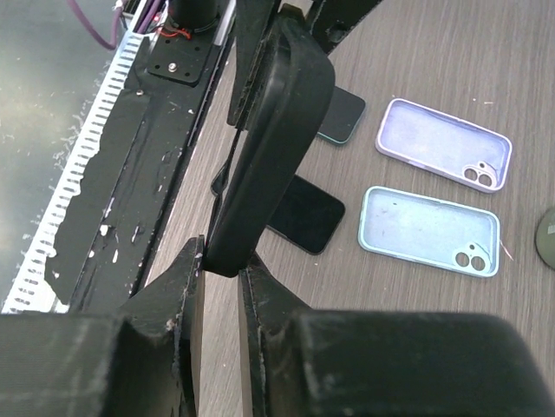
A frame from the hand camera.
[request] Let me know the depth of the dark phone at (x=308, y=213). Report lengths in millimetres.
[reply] about 424mm
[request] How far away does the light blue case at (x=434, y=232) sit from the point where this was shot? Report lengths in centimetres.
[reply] about 42.0cm
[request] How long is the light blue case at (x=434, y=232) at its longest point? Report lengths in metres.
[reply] about 0.157m
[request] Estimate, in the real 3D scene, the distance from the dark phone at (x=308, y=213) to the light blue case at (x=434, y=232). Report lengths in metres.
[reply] about 0.143m
